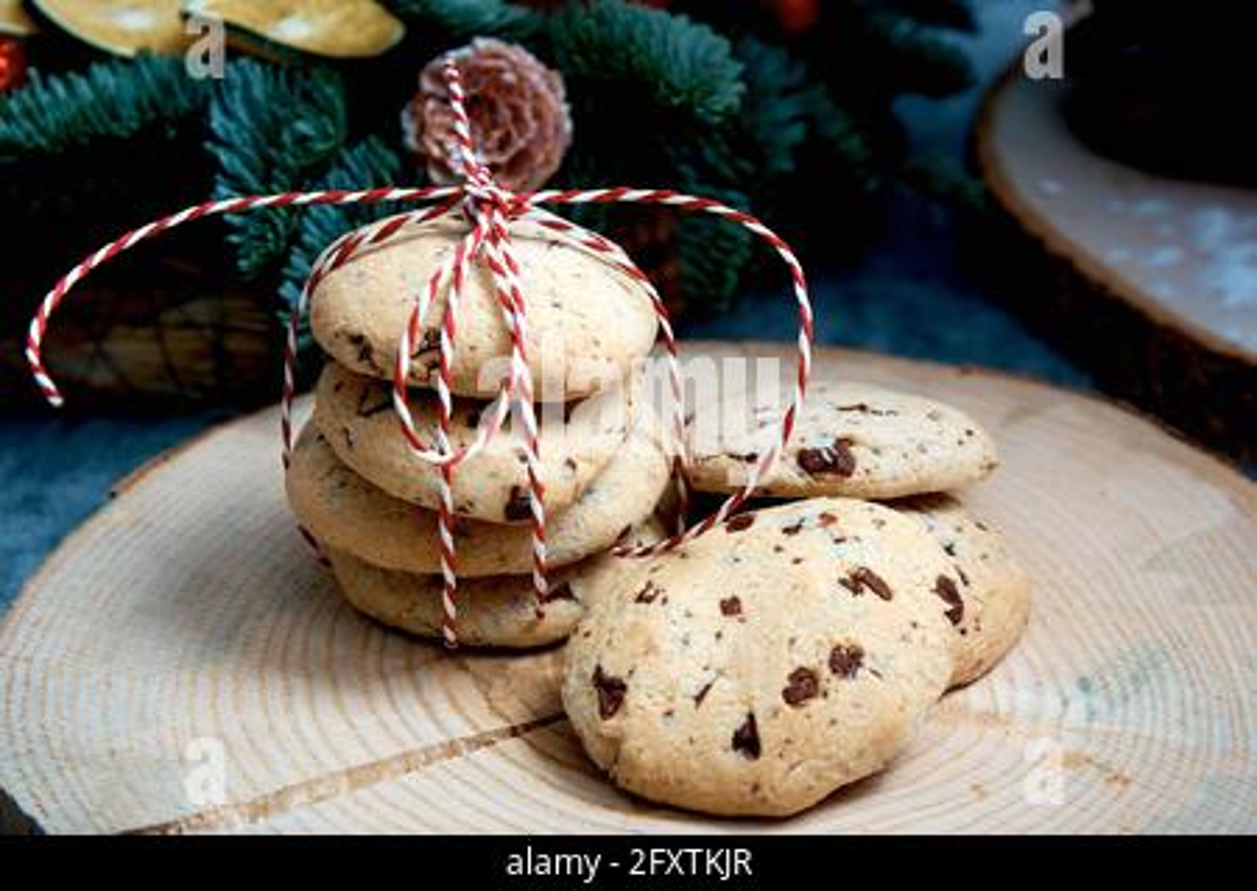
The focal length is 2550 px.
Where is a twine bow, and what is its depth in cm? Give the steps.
Pixel: (512, 308)
Edges: (71, 269), (803, 386)
Size in pixels = √((803 − 71)² + (386 − 269)²) = 741 px
Actual size ≈ 13.2 cm
Distance from the camera = focal length × actual size / size in pixels = 2550 × 13.2 / 741 = 45.4 cm
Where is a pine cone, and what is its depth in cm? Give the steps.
Pixel: (495, 115)
Edges: (409, 104), (571, 127)
Size in pixels = √((571 − 409)² + (127 − 104)²) = 164 px
Actual size ≈ 3.4 cm
Distance from the camera = focal length × actual size / size in pixels = 2550 × 3.4 / 164 = 52.9 cm
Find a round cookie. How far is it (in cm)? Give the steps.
Pixel: (763, 660)
Edges: (579, 735), (945, 568)
Size in pixels = √((945 − 579)² + (735 − 568)²) = 402 px
Actual size ≈ 6.8 cm
Distance from the camera = focal length × actual size / size in pixels = 2550 × 6.8 / 402 = 43.1 cm
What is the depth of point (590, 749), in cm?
43.3
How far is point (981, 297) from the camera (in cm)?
66.5
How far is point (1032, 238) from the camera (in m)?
0.618
